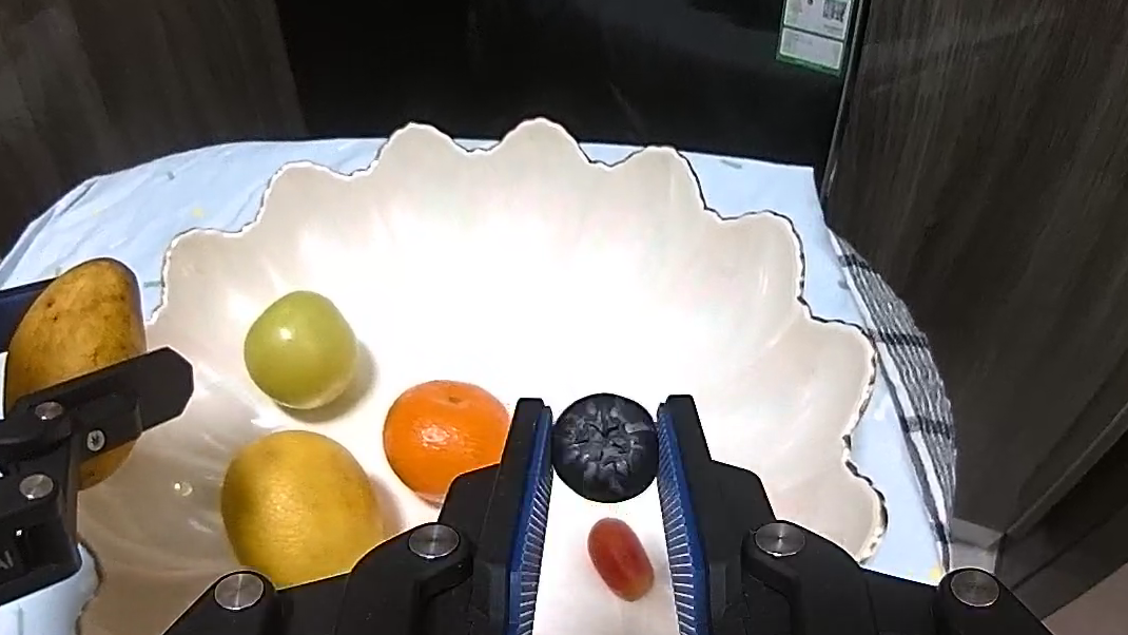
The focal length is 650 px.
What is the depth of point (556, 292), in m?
0.290
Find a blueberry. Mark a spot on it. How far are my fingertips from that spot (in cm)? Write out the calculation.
Where the fingertips would meet: at (608, 424), depth ≈ 12.9 cm
Blueberry: at (606, 435), depth ≈ 11.2 cm
Forward = object depth − fingertip depth = 11.2 − 12.9 = -1.7 cm
Right of the fingertips ≈ 0.0 cm
Down from the fingertips ≈ -0.3 cm
Straight-line distance = √(forward² + right² + down²) = √((-1.7)² + 0.0² + (-0.3)²) = 1.7 cm
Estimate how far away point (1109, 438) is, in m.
0.426
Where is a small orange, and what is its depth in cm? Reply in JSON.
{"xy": [443, 430], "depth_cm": 20.6}
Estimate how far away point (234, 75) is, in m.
0.645
